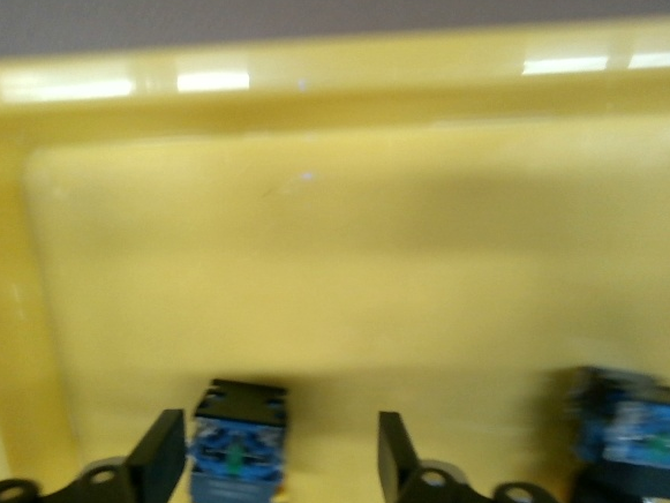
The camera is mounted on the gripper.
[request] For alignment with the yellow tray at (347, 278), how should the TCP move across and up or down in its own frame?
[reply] 0.9 inches to the right, 2.1 inches up
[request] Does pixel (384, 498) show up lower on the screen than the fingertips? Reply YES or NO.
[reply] YES
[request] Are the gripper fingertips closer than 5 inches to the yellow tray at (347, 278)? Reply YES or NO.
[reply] YES
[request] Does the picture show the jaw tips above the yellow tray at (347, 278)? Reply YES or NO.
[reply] NO
